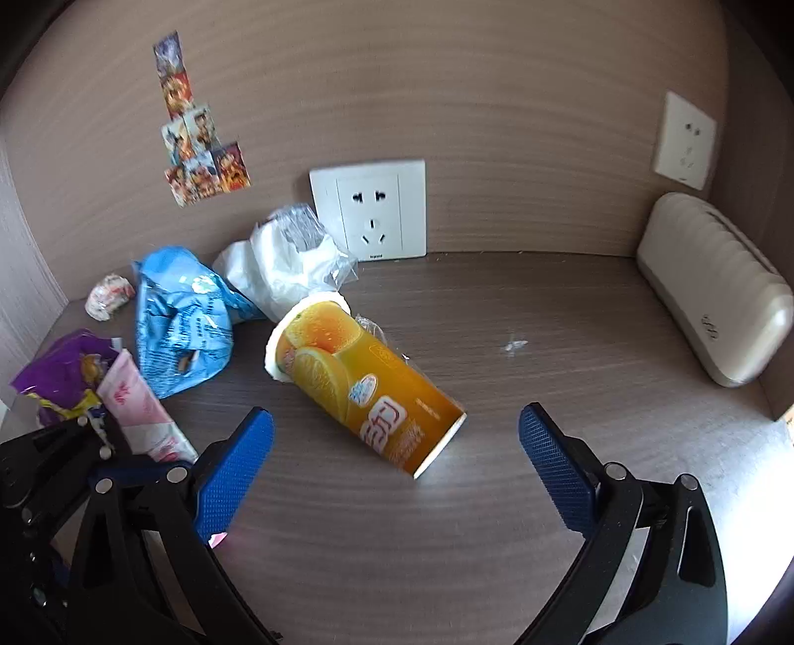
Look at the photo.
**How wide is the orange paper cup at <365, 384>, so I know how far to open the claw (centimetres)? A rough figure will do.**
4 cm.

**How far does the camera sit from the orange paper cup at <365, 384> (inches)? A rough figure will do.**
5 in.

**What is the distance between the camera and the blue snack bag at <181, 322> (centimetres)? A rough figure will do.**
14 cm.

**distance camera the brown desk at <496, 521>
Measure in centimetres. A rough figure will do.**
11 cm.

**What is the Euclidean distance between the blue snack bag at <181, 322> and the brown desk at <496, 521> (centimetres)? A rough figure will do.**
19 cm.

